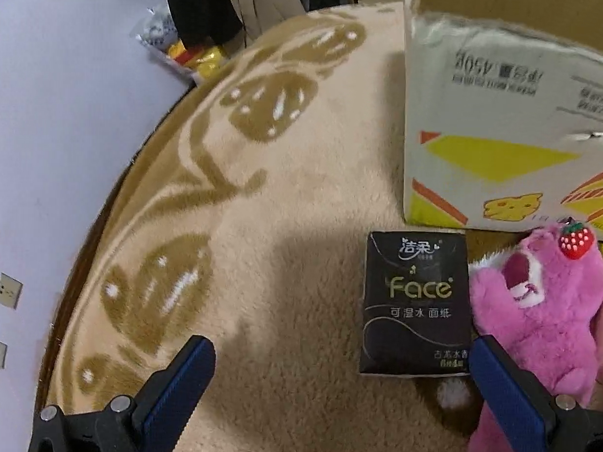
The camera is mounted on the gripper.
To grab the open cardboard box at (533, 118), should the gripper move toward the left or right side of the image?
right
If this image were shown on a transparent display and viewed from its back, is the black tissue pack at (415, 310) to the left or right of the pink plush bear at (542, 319)?
right
If you trim the photo inward from its right edge, which gets cut off first, the pink plush bear at (542, 319) or the black tissue pack at (415, 310)?
the pink plush bear
Which thirds line would the open cardboard box at (533, 118) have to cross the centre of the frame to reach: right or left?
left
